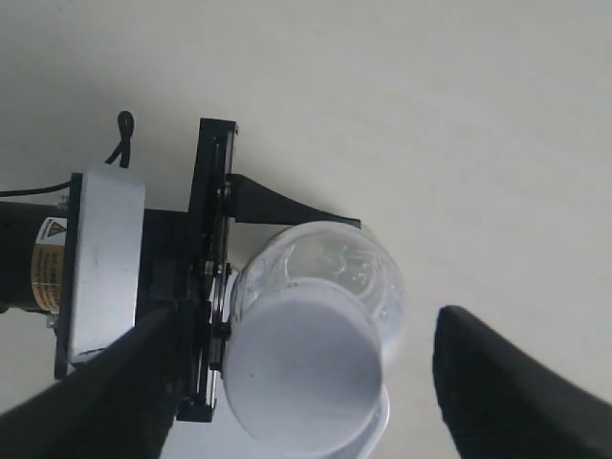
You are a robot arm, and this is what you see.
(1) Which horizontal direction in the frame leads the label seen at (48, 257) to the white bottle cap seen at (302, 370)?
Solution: Right
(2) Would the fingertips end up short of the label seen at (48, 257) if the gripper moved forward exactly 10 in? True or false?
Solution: False
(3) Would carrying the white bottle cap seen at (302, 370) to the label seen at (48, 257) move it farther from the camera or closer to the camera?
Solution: Farther
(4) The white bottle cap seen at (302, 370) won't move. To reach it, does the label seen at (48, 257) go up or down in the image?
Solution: Down
